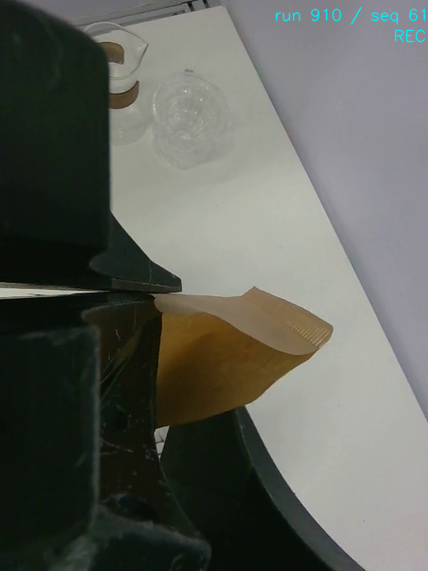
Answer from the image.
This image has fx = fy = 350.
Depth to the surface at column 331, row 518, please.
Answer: Roughly 20.3 in
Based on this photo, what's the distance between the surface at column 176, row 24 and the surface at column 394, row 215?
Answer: Roughly 18.6 in
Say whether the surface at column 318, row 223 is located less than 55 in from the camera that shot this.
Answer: Yes
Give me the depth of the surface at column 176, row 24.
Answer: Roughly 22.7 in
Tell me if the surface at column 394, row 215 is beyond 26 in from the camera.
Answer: No
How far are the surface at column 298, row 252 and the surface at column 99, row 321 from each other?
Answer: Roughly 20.8 in
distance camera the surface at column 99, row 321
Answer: Roughly 2.8 in
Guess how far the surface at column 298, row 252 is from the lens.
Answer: Roughly 22.3 in
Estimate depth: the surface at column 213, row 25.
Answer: Roughly 23.3 in
